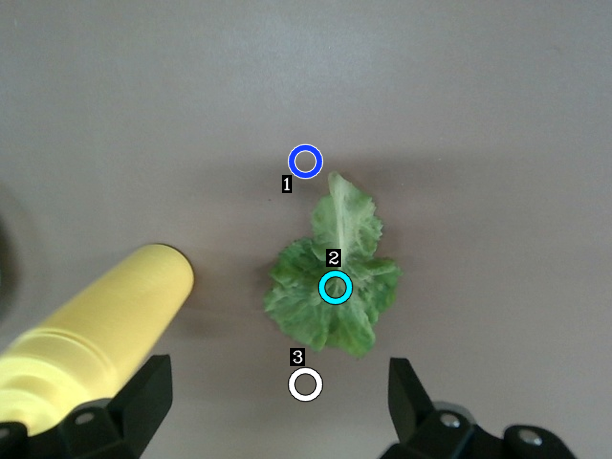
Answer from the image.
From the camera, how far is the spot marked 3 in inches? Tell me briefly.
From the viewpoint of this photo, the spot marked 3 is 15.2 inches away.
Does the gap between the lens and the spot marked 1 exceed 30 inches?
No
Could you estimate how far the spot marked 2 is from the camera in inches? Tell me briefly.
From where the picture was taken, the spot marked 2 is about 13.0 inches away.
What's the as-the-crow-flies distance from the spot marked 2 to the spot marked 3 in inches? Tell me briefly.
From the spot marked 2 to the spot marked 3 it is 5.1 inches.
